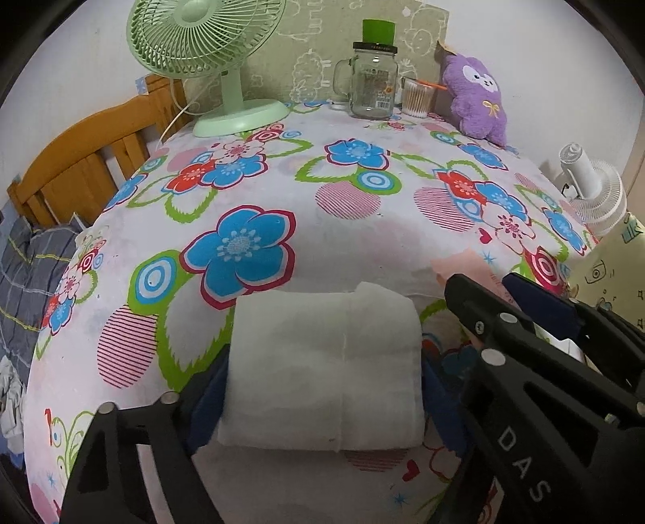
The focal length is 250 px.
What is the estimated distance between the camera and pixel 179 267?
153mm

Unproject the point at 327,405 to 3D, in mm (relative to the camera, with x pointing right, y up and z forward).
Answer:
(1, -46, 85)

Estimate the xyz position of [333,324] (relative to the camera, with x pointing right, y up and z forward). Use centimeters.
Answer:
(0.4, -1.8, 10.1)

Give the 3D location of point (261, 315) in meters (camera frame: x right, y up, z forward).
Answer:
(-0.028, -0.015, 0.107)

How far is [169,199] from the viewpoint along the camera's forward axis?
0.205 meters

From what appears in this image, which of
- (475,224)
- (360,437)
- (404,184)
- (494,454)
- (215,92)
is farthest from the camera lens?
(215,92)

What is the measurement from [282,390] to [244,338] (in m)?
0.028

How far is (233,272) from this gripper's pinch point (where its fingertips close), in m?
0.074

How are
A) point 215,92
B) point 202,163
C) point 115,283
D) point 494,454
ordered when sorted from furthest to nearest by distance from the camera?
point 215,92 > point 202,163 > point 115,283 > point 494,454

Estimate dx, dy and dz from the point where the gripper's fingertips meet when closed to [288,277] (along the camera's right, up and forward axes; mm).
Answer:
(-22, 37, 18)

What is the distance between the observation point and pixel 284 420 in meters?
0.082

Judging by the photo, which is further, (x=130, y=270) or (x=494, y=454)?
(x=130, y=270)

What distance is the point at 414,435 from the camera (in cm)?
8.1

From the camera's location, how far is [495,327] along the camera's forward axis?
0.065m

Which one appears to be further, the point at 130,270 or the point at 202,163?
the point at 202,163

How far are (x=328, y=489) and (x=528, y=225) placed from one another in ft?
0.939

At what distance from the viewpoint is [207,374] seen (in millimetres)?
82

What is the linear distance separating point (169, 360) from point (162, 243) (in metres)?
0.102

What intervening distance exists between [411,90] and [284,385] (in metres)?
0.515

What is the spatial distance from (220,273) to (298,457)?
11.7cm

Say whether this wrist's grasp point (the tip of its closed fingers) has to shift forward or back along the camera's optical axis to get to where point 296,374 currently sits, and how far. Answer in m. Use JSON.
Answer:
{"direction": "back", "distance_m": 0.040}

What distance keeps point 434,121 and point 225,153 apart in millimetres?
386

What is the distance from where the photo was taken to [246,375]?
90mm

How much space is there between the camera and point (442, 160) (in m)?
0.259

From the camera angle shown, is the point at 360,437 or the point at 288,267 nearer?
the point at 360,437

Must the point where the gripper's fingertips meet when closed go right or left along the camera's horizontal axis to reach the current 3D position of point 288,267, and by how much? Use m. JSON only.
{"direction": "left", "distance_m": 0.023}

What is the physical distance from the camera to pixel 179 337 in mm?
123
